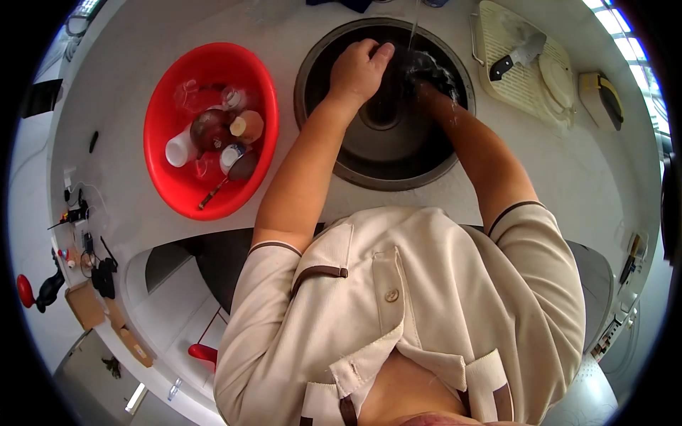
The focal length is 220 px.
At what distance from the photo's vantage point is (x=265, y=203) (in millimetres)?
277

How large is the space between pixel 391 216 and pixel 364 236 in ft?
0.221

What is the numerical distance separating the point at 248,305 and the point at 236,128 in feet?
0.913

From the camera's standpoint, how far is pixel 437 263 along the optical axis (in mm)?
181

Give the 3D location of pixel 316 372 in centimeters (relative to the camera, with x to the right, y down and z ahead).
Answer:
(-2.2, 12.7, 13.6)

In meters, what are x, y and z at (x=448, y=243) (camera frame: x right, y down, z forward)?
(0.102, 0.032, 0.197)

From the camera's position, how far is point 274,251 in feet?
0.789

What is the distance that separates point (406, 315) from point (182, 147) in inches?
17.37

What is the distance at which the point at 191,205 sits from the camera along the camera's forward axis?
1.075ft

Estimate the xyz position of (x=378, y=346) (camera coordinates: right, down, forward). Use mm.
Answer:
(24, 98, 135)

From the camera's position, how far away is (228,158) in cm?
33.5

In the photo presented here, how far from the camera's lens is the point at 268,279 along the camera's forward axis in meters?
0.212

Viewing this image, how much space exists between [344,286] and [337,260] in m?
0.030

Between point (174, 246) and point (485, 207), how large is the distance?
6.741 ft

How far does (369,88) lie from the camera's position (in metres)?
0.249

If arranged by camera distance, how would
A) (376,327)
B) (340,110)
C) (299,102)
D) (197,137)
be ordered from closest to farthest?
(376,327) → (340,110) → (197,137) → (299,102)

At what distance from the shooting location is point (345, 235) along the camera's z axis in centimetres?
25.7

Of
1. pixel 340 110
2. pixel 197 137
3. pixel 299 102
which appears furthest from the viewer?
pixel 299 102

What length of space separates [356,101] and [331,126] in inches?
1.84

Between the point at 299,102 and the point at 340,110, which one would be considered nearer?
the point at 340,110

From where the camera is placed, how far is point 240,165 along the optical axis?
34.4 centimetres
